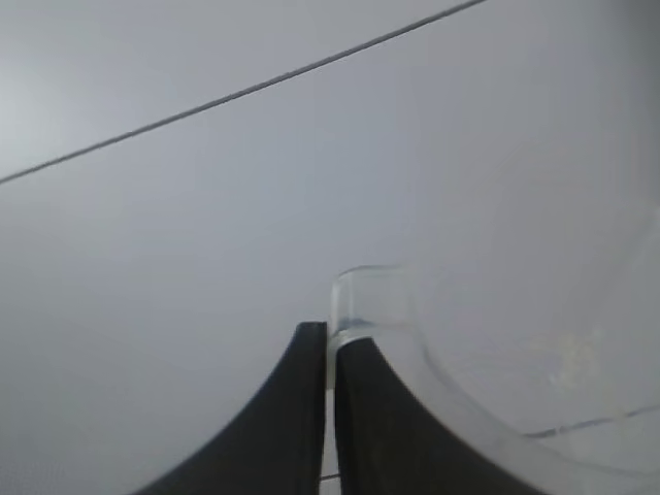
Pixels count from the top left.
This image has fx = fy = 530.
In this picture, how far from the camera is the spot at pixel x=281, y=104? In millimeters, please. 494 mm.
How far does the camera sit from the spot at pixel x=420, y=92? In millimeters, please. 484 mm.
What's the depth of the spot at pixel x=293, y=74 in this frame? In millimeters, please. 497 mm.
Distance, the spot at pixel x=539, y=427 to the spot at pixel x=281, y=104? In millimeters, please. 372 mm.
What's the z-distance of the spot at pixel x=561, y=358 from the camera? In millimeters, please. 473 mm.
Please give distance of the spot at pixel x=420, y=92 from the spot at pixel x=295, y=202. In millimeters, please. 151 mm.
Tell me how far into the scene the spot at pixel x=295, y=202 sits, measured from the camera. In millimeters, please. 492 mm.
